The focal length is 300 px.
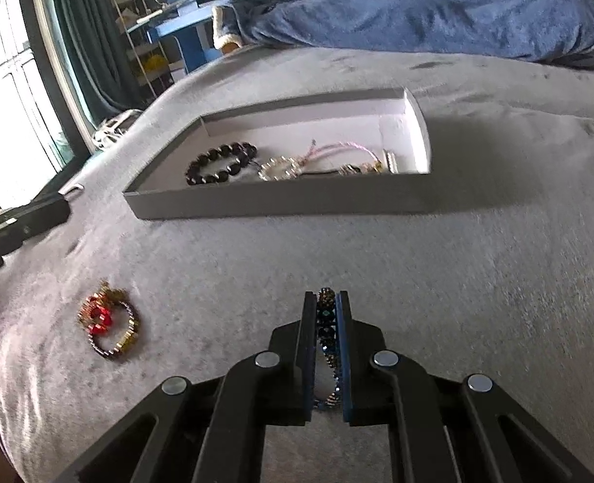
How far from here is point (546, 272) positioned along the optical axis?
14.4cm

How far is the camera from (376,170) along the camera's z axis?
249mm

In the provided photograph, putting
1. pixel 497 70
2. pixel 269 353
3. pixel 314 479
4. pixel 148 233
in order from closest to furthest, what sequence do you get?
pixel 269 353
pixel 314 479
pixel 148 233
pixel 497 70

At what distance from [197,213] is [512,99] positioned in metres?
0.470

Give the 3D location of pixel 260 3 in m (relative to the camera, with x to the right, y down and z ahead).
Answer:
(-0.168, -0.937, 0.903)

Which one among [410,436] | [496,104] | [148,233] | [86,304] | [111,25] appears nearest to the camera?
[410,436]

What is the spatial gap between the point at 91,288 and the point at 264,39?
970 mm

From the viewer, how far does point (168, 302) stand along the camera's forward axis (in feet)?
0.671

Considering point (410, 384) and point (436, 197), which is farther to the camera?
point (436, 197)

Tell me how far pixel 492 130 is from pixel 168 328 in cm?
38.2

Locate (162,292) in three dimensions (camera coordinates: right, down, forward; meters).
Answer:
(-0.105, 0.040, 0.213)

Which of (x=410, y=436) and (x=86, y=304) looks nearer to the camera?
(x=410, y=436)

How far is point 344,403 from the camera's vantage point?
0.071m

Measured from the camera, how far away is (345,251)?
20.2 centimetres

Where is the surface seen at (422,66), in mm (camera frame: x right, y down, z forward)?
(249, -355, 491)

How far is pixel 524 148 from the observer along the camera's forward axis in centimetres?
24.1

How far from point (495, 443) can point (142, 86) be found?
2.401 m

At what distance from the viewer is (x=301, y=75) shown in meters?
0.570

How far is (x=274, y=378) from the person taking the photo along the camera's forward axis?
0.253ft

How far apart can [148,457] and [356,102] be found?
1.232ft

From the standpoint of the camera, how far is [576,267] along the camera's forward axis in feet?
0.447

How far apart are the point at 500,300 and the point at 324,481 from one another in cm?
13.7

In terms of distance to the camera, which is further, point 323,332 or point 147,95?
point 147,95
